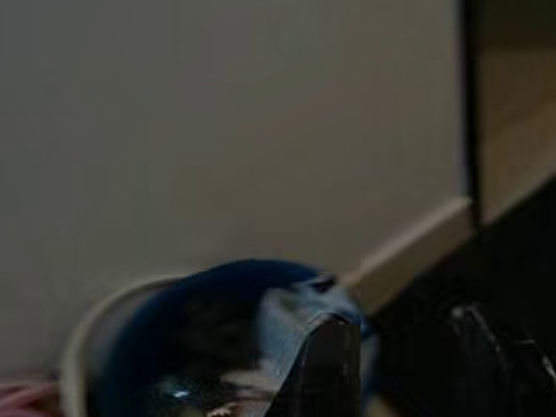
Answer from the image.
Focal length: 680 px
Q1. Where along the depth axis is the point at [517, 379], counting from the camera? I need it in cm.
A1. 7.8 cm

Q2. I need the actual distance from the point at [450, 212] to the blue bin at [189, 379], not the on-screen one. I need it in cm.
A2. 51.7 cm

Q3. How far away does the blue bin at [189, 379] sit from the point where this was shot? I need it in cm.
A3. 74.3 cm

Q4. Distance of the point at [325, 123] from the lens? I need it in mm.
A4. 831 mm

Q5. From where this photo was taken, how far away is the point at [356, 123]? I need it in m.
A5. 0.857 m

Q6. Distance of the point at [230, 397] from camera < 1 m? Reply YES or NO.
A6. YES

